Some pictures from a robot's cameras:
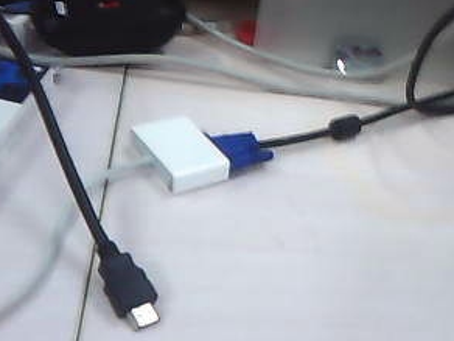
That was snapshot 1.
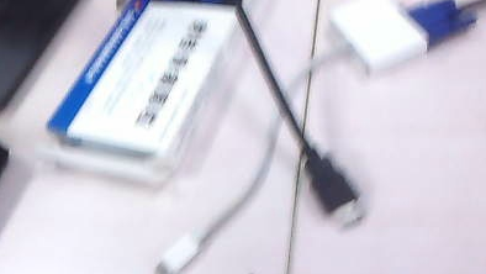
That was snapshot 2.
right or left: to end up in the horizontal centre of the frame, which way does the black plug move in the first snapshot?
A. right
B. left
A
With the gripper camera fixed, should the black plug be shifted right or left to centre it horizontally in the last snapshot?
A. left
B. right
A
